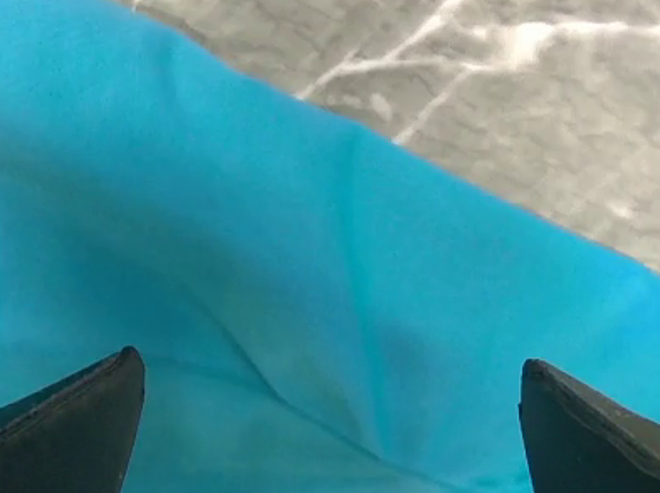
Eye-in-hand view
In the depth comparison of the cloth @ <242, 259> and pixel <591, 41>, the closer one is the cloth @ <242, 259>.
The distance from the camera to pixel <242, 341> is 191 mm.
The cloth @ <242, 259> lies at a distance from pixel <242, 341> of about 25 mm.
From where the picture was taken, pixel <514, 71> is about 216 mm away.
In the real scene, pixel <573, 133> and pixel <425, 245> are separated by 70 mm, point to point.
Straight-line distance, pixel <591, 41> to pixel <393, 61>: 75 mm.
